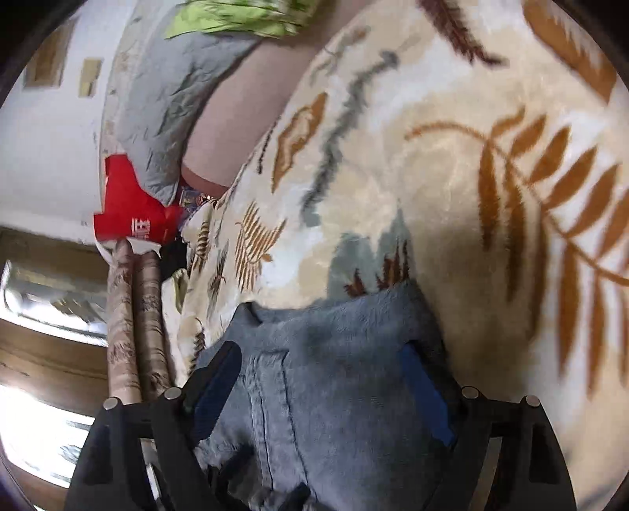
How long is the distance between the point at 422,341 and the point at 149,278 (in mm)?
906

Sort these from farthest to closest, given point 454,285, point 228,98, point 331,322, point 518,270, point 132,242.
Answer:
point 132,242 > point 228,98 > point 331,322 > point 454,285 > point 518,270

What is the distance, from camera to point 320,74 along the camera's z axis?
11.37 inches

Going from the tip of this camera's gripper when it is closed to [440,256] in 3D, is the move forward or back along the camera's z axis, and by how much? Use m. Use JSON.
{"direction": "back", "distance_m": 0.024}

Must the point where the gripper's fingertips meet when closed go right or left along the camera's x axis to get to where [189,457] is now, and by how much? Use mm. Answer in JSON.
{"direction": "left", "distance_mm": 36}

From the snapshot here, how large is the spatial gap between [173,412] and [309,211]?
19.8cm

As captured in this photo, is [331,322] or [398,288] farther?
[331,322]

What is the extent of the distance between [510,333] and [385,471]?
0.320 ft

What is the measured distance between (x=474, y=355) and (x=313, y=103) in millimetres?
355

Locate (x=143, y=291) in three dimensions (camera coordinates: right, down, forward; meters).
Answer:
(-0.617, 0.050, 0.687)

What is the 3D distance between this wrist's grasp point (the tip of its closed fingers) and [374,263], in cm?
6.3

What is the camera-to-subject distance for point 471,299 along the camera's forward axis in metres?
0.092

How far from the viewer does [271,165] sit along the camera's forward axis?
0.350 metres

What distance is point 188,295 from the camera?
566 millimetres

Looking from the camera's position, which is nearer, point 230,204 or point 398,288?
point 398,288

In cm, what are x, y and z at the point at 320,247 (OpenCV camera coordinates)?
(0.2, -2.4, 19.6)

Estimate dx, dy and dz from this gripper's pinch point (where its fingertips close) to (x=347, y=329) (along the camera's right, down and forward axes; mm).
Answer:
(17, -3, 20)

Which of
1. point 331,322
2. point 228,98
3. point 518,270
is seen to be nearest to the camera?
point 518,270

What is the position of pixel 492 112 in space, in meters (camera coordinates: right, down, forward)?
(0.091, -0.086, 0.079)

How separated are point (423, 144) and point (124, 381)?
0.776 m

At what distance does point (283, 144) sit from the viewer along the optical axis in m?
0.328

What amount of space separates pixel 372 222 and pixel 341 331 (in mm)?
77

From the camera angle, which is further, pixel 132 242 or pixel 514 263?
pixel 132 242

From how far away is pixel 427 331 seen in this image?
10.9 centimetres

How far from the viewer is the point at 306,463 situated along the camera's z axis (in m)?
0.149

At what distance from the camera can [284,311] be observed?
0.228 metres

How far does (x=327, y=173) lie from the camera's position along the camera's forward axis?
8.65 inches
